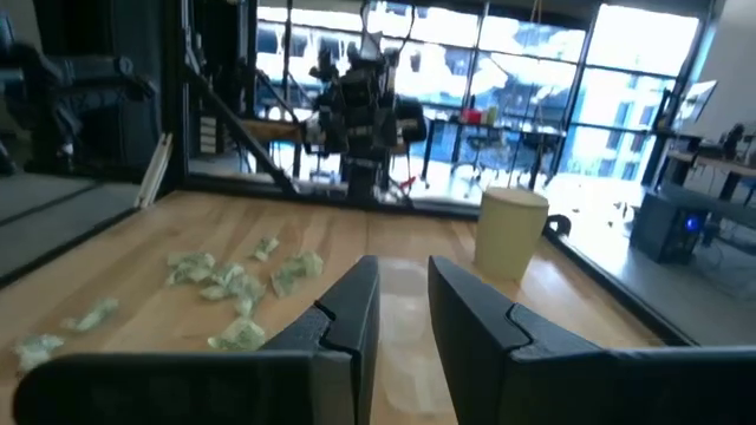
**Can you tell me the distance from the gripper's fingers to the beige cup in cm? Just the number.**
44.0

